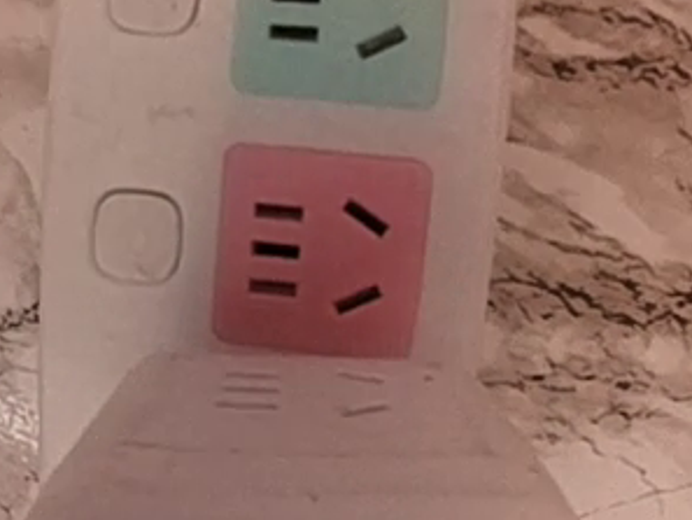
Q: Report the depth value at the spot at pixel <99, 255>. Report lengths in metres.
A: 0.131 metres
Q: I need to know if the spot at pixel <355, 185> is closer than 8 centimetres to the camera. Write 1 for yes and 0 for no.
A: 0
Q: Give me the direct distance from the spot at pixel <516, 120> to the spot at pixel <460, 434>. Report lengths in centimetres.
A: 8.5 centimetres
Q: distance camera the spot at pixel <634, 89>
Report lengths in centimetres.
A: 15.5 centimetres
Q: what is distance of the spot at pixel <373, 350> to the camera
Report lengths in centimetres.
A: 13.3 centimetres
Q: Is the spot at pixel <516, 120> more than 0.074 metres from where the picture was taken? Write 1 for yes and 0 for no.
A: 1
